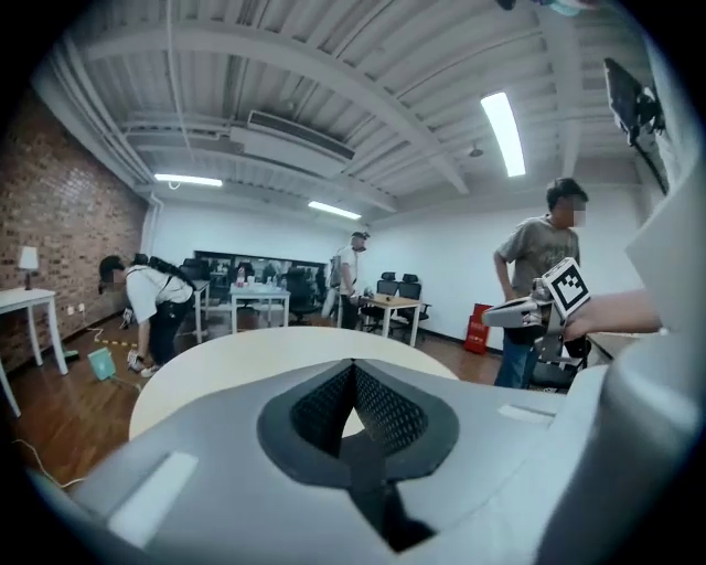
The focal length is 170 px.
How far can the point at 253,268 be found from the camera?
12.360 feet

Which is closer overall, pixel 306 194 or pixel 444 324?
pixel 444 324

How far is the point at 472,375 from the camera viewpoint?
64.16 inches

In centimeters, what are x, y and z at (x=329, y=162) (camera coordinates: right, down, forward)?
(-34.2, -165.3, 205.6)

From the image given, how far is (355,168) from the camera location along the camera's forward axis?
2.671 metres

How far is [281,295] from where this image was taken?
2153 millimetres

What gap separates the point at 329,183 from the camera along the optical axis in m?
2.698

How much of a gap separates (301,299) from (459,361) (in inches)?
111.80

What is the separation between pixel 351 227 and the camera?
4.595 meters

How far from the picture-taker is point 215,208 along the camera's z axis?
3.010 metres

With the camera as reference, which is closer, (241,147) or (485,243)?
(241,147)

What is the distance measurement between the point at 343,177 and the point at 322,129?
3.607 ft

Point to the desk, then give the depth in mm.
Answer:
(220, 359), 459 mm

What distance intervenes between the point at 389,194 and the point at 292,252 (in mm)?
2876

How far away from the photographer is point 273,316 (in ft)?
11.321

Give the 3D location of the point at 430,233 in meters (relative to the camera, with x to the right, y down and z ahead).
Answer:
(1.615, -0.965, 3.227)

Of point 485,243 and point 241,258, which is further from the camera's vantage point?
point 241,258

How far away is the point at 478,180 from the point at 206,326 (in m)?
5.415
